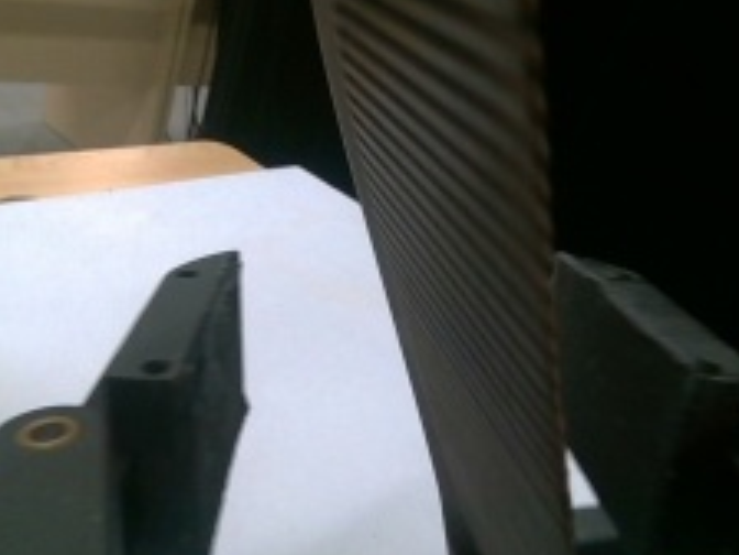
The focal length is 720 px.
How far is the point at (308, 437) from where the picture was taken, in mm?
343
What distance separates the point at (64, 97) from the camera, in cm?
204.8
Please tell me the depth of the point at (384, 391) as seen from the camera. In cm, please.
39.7
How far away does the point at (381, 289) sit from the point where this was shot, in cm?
49.3
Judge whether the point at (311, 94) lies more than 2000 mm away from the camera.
no
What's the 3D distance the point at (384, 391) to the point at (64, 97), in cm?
197.0
